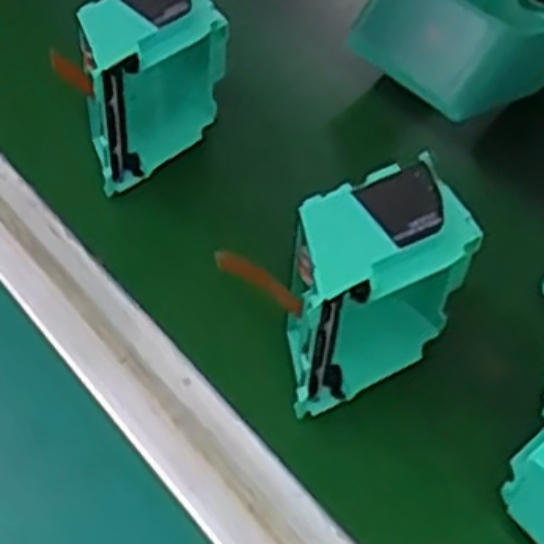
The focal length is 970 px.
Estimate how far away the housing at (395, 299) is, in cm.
35.5
